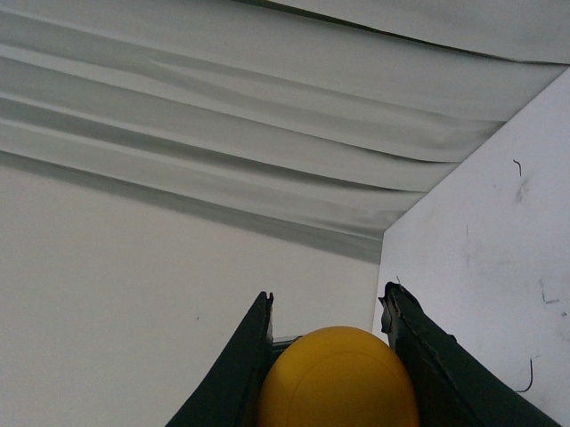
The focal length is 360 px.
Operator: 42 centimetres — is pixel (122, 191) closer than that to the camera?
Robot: no
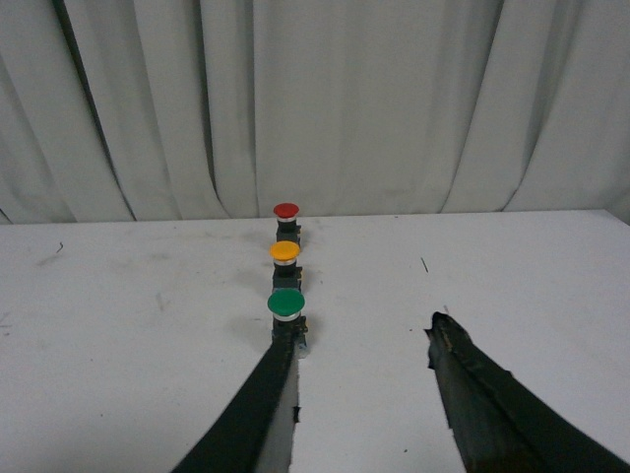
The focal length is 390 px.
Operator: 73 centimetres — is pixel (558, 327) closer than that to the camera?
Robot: yes
